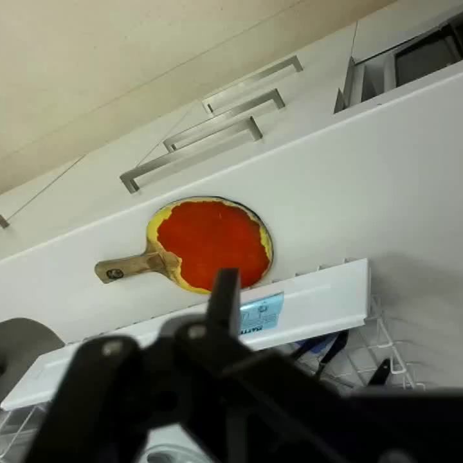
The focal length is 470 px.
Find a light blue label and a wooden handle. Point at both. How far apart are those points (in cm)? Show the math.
Light blue label: at (261, 310), depth ≈ 59.8 cm
Wooden handle: at (123, 267), depth ≈ 63.4 cm
Offset in the image plane ≈ 19.3 cm
Depth offset = 63.4 - 59.8 = 3.6 cm
Straight-line distance = √(offset in the image plane² + depth offset²) = √(19.3² + 3.6²) = 19.6 cm
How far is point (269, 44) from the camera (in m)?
1.33
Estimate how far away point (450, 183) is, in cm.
51.7
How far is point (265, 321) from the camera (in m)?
0.57
